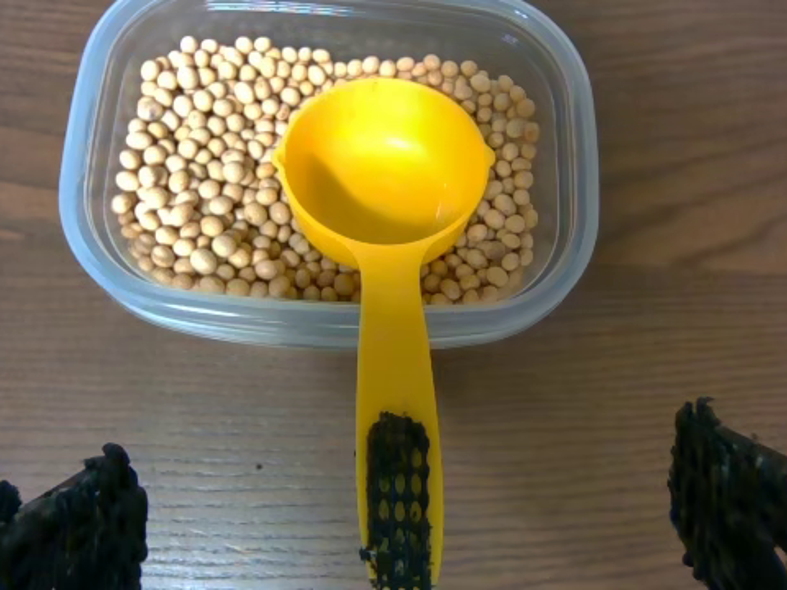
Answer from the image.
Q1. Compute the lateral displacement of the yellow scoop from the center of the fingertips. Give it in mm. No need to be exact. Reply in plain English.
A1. Probably 2 millimetres to the left.

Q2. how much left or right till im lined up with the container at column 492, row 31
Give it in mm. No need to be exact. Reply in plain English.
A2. 36 millimetres to the right.

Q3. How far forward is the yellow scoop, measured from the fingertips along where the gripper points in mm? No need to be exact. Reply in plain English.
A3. Estimated 120 millimetres.

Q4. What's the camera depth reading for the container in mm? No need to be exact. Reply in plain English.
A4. It's about 183 millimetres away.

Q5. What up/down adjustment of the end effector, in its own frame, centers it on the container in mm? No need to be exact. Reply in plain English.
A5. You need 77 millimetres up.

